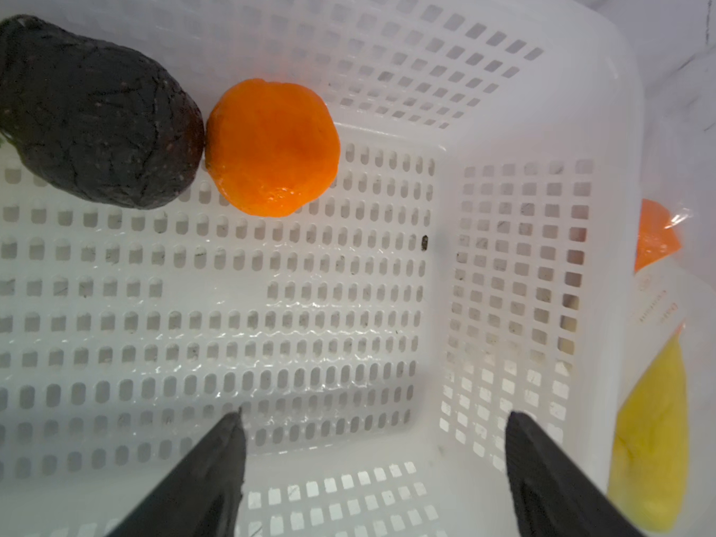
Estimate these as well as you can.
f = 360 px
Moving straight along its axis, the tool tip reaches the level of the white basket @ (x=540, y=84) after 0.121 meters.
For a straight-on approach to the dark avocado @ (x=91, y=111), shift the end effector 0.096 meters left and 0.068 meters up.
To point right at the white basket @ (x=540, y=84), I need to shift 0.080 meters right and 0.070 meters up.
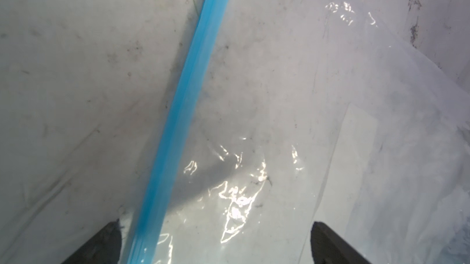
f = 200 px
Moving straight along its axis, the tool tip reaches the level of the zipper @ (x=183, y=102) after 0.035 meters.
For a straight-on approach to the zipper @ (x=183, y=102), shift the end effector 0.018 meters left and 0.050 meters up.
